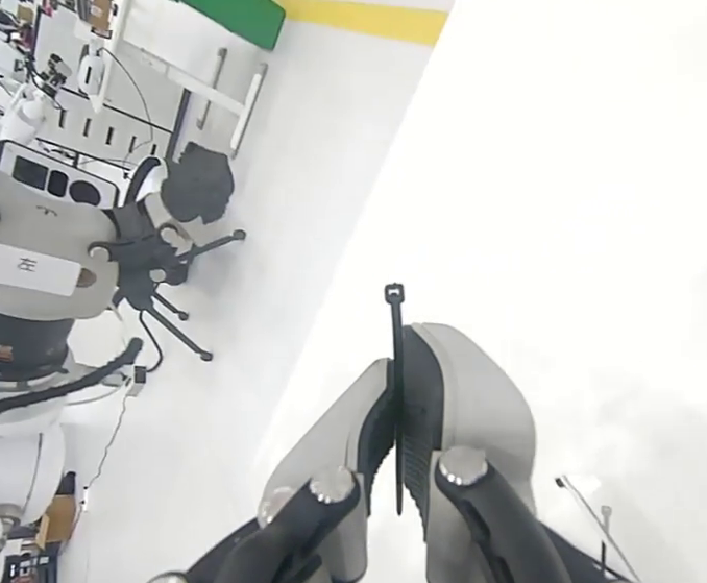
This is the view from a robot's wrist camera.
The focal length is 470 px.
Q1. From this vantage point, how far off is pixel (258, 401)? No need to be exact. Don't use digits.
A1. one hundred ninety-seven centimetres

Q2. From this vantage point, how far off is pixel (87, 511)? No need to be exact. Don't use digits.
A2. three hundred sixty-two centimetres

Q3. From this vantage point, how far off is pixel (647, 134)? No need to be exact. Don't use digits.
A3. twenty-six centimetres

Q4. From this vantage point, how far off is pixel (130, 482)? No need to be exact. Don't use digits.
A4. three hundred two centimetres

Q5. From this vantage point, how far off is pixel (162, 240)? No need to be exact. Don't use digits.
A5. twenty-six centimetres

Q6. From this vantage point, how far off is pixel (247, 6)? No need to be exact. Don't use digits.
A6. two hundred thirty-six centimetres

Q7. From the camera, how far is pixel (265, 81)? No need to be exact. Don't use digits.
A7. two hundred fifty-three centimetres

